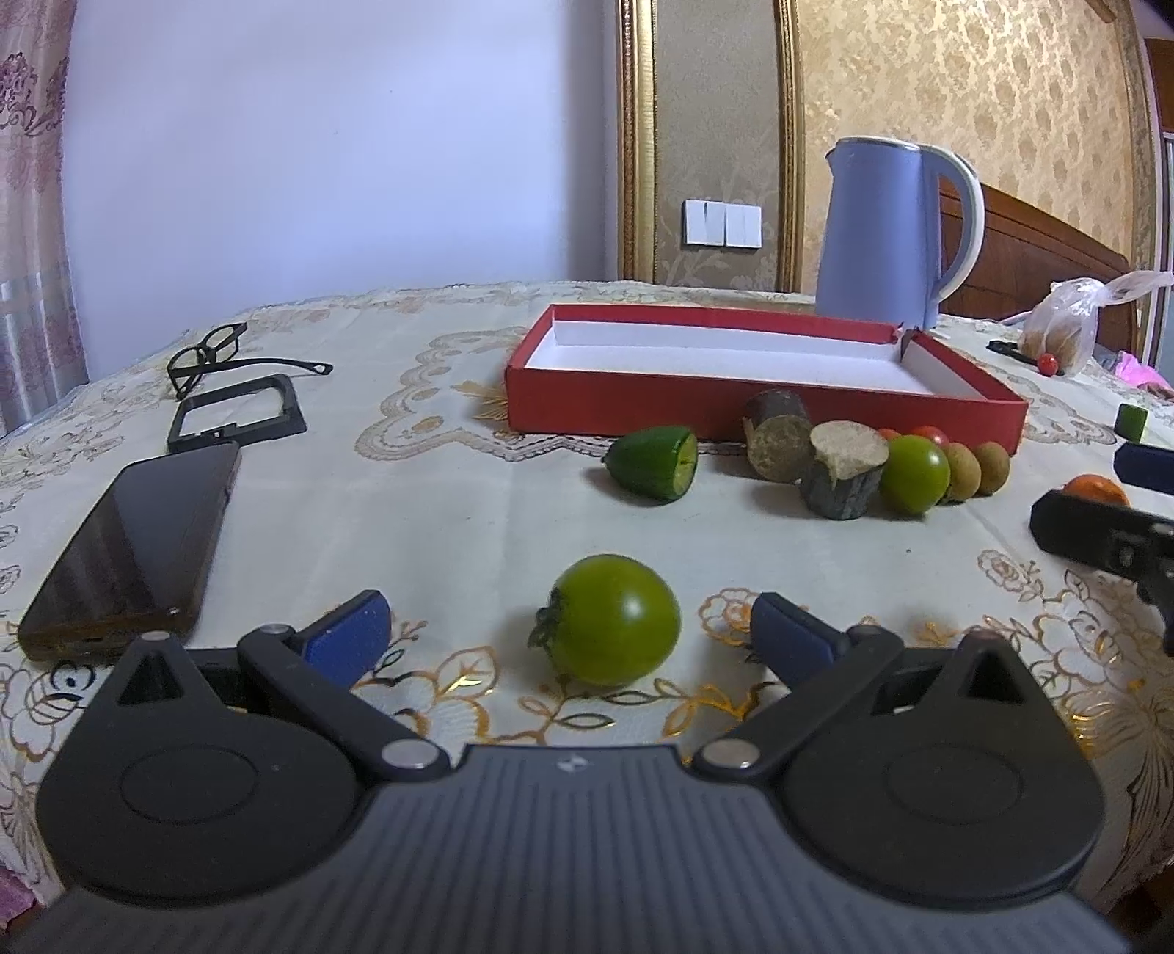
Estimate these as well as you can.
Q: Is the blue kettle closer to the left or right edge of the photo?
A: Right.
Q: Which side of the cut green fruit near x=654, y=461, left or right from the camera's view, is farther from the phone for a hand to reach in?
A: Right.
Q: Listing the phone and the blue kettle by position from left to right, someone accidentally reversed the order. Which ended up first, the phone or the blue kettle?
A: The blue kettle.
Q: Treating the picture as a map oriented with north at the top, which is further south: the cut green fruit near x=654, y=461 or the green tomato near x=609, y=624?
A: The green tomato.
Q: Sweeping your gaze down the frame from its upper edge, which would you notice first, the cut green fruit near x=654, y=461 or the green tomato near x=609, y=624?
A: The cut green fruit.
